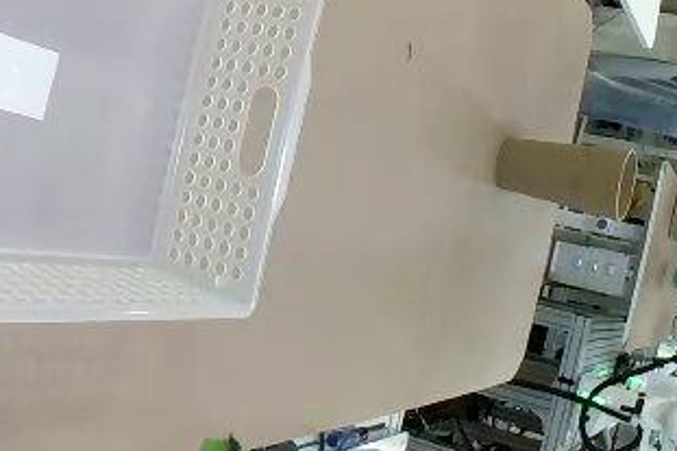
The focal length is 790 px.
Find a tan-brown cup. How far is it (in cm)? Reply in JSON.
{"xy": [577, 177], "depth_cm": 92.3}
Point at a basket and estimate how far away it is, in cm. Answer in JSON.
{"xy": [35, 86], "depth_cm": 36.2}
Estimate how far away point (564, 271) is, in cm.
301.0
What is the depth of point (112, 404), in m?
0.450
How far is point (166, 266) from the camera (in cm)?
46.4
